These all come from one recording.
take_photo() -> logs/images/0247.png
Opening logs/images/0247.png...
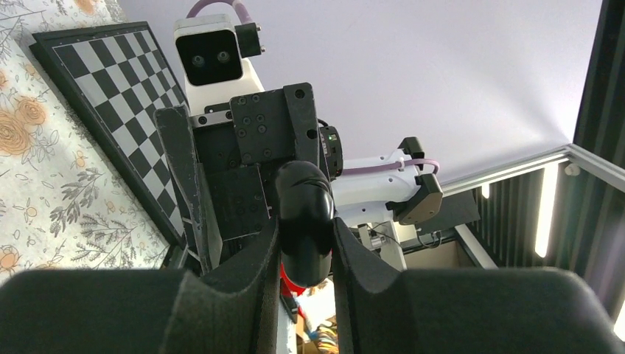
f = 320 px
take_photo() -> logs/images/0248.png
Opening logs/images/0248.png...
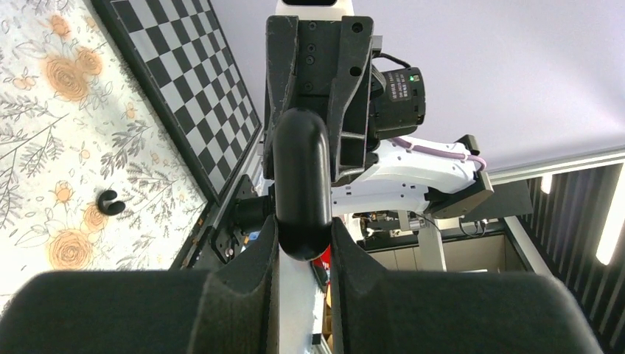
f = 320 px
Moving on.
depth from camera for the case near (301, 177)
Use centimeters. 12.6
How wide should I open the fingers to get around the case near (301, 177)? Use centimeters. 2.3
